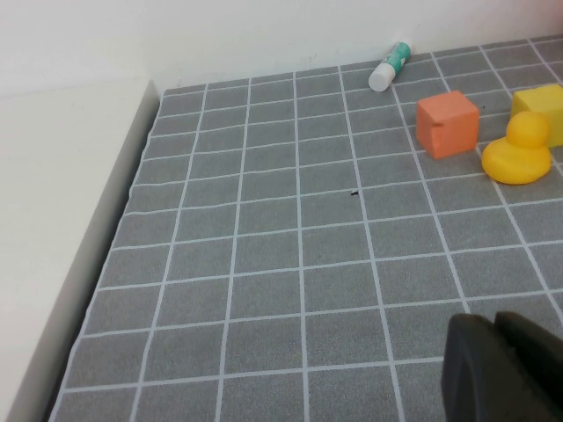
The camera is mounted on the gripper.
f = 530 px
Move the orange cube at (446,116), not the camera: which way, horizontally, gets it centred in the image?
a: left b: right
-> a
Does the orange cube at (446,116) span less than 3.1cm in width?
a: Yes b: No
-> b
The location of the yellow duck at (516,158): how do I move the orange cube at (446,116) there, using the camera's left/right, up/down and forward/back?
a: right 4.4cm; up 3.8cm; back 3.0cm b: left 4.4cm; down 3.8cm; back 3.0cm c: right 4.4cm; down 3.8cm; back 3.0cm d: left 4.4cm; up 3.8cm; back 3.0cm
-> c
